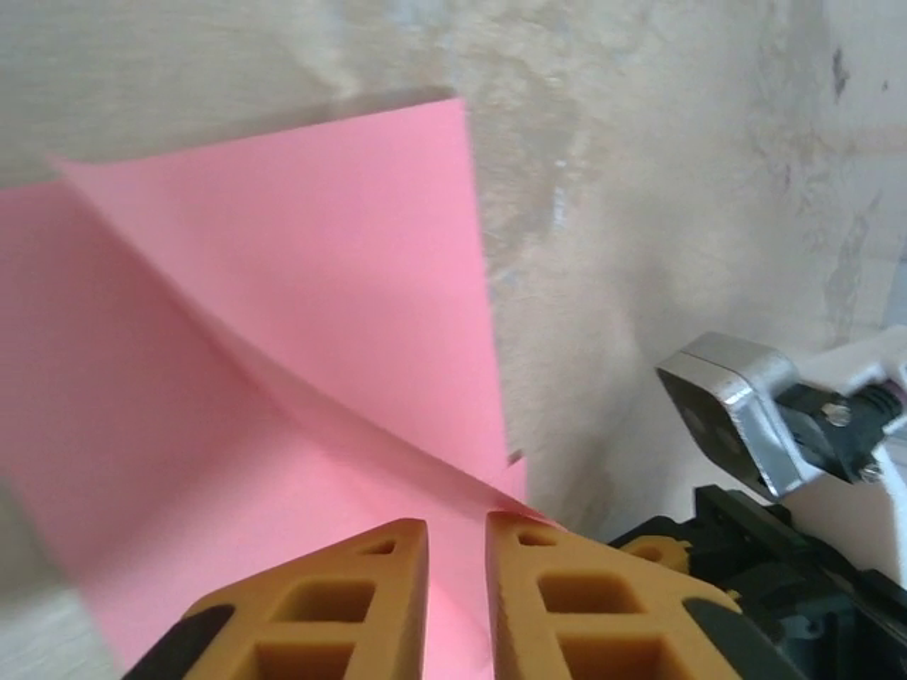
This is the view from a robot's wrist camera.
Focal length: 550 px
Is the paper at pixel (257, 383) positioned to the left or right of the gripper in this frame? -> left
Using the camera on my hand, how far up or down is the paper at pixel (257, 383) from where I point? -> 2.0 centimetres up
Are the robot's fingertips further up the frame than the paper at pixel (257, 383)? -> no
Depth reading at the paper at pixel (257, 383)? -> 10.1 centimetres
